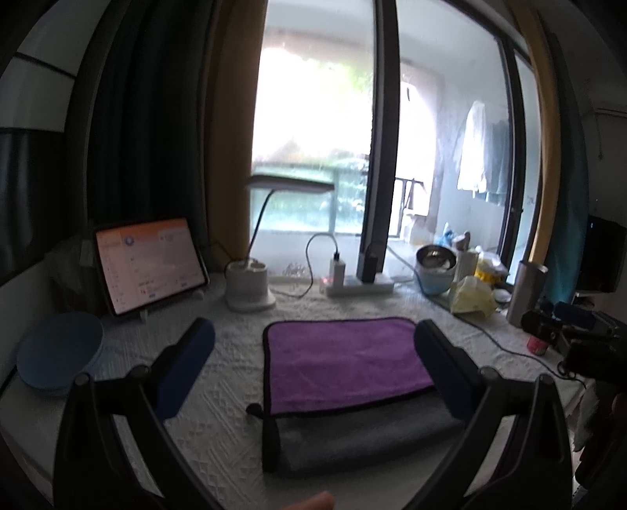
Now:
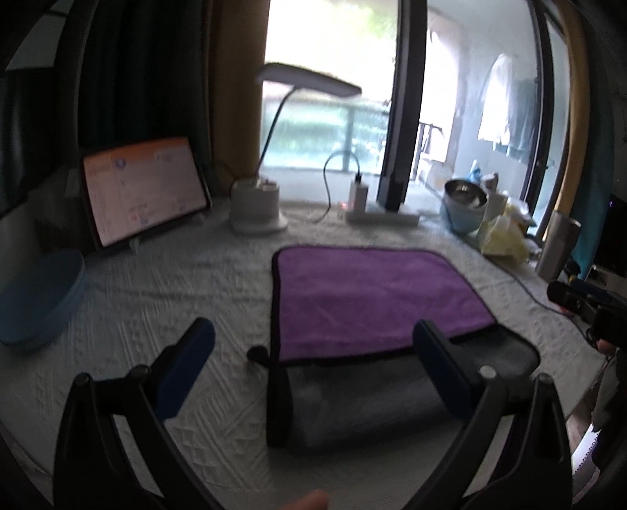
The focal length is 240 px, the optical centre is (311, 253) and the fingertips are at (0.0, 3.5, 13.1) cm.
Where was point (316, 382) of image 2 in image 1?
[297, 428]
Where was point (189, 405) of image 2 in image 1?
[204, 444]
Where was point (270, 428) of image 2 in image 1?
[265, 460]
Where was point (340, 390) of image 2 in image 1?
[315, 434]
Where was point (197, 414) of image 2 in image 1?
[210, 451]
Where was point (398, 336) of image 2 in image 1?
[364, 394]
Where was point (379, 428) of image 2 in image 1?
[344, 460]
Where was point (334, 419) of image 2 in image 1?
[310, 453]
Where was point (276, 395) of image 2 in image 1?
[269, 437]
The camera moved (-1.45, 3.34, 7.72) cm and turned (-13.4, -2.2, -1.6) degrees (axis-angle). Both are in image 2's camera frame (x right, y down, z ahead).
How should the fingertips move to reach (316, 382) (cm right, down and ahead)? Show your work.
Match in image 1: (297, 428)
Lens distortion: too large to triangulate
Depth ≈ 17.7 cm
Right of the camera ≈ 0.4 cm
Down from the camera ≈ 10.6 cm
Offset = (right, down, depth) − fingertips = (0.4, 10.6, 17.7) − (0.0, 3.5, 13.1) = (0.4, 7.1, 4.6) cm
Between the fingers? no
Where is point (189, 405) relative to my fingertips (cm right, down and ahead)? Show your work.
Match in image 1: (204, 444)
Lens distortion: too large to triangulate
Depth ≈ 14.6 cm
Right of the camera ≈ -9.8 cm
Down from the camera ≈ 12.2 cm
Offset = (right, down, depth) − fingertips = (-9.8, 12.2, 14.6) − (0.0, 3.5, 13.1) = (-9.8, 8.7, 1.5) cm
Between the fingers? no
